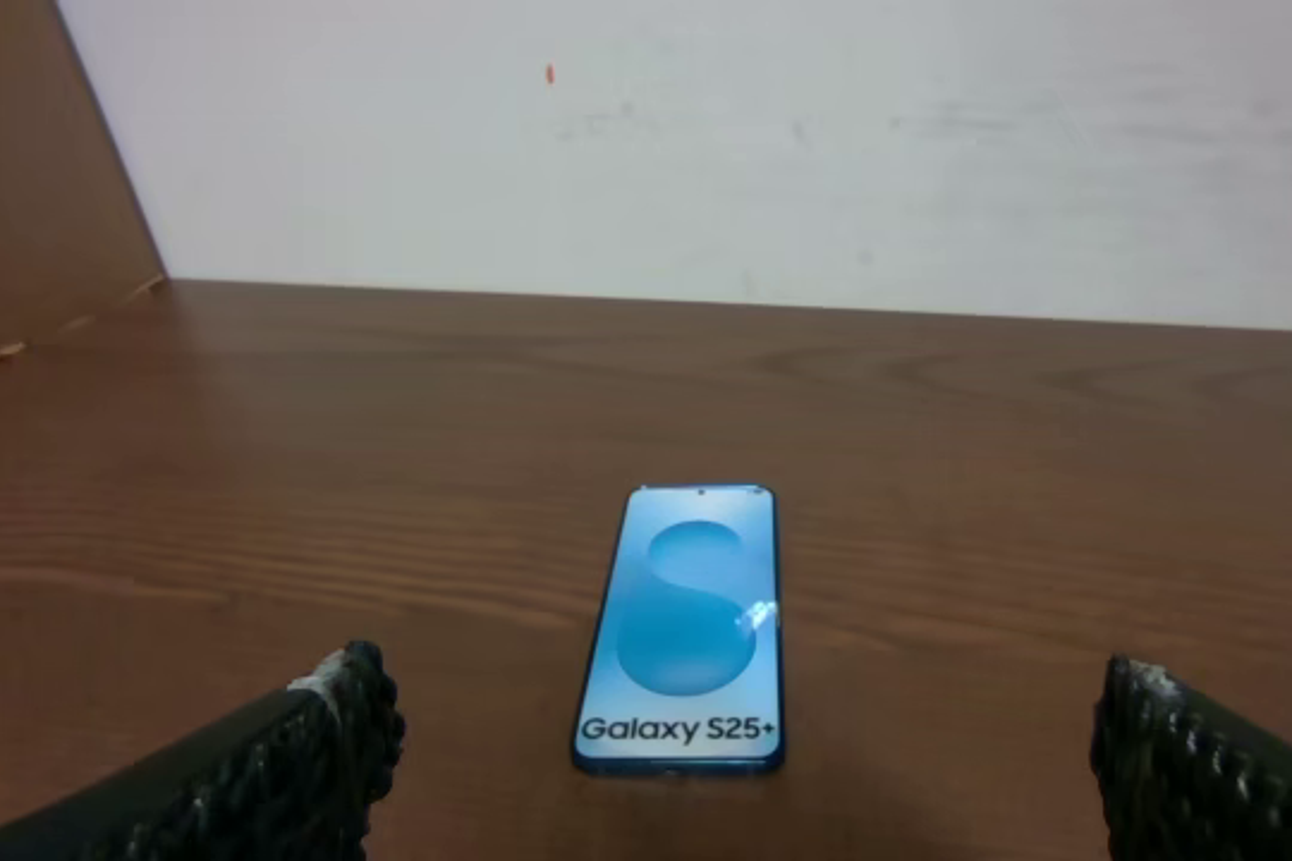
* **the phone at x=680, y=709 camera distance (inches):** 11
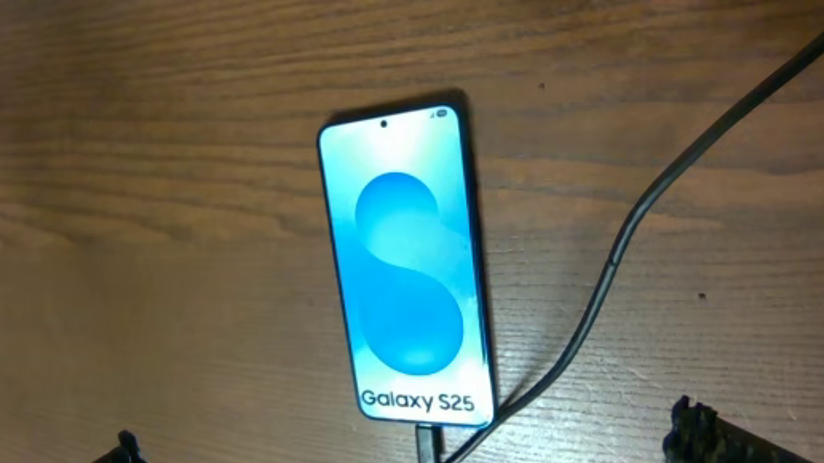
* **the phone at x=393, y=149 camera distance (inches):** 10
